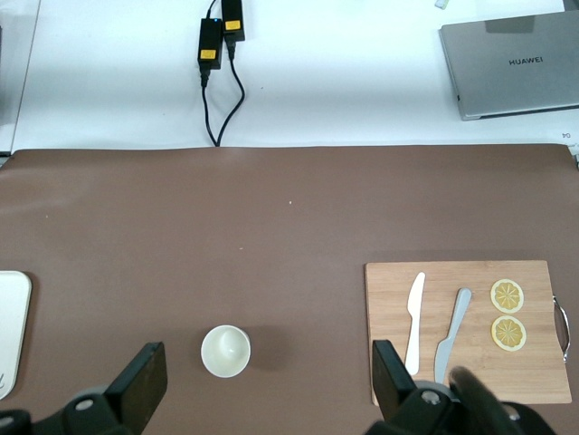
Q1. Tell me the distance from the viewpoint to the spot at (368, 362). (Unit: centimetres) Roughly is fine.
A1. Approx. 61 cm

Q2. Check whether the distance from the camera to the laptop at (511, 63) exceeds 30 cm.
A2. Yes

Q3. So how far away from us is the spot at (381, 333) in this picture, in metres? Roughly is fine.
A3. Approx. 0.60 m

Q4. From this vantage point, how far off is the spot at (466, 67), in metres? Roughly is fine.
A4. Approx. 0.74 m

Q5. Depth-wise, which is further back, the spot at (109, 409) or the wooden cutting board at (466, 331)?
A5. The wooden cutting board at (466, 331)

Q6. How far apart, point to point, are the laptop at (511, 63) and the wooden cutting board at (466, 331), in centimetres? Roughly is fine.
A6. Approx. 57 cm

